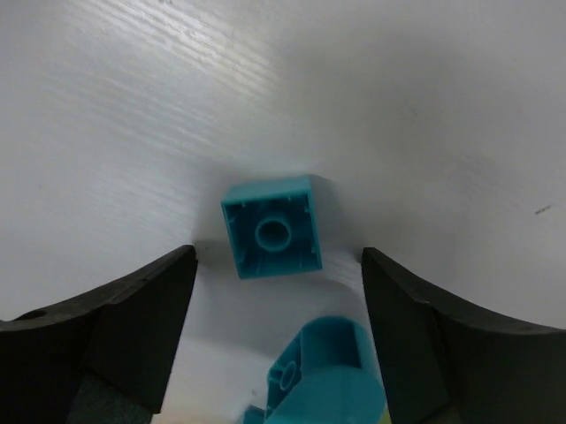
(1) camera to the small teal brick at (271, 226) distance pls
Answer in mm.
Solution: 128 millimetres
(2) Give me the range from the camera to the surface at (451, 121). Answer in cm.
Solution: 12.7 centimetres
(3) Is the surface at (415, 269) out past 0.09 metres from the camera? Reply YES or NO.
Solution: YES
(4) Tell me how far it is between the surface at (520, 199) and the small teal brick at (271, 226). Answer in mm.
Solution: 100 millimetres
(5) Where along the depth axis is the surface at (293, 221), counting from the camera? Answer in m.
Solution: 0.125 metres
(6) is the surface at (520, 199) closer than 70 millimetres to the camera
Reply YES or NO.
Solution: NO
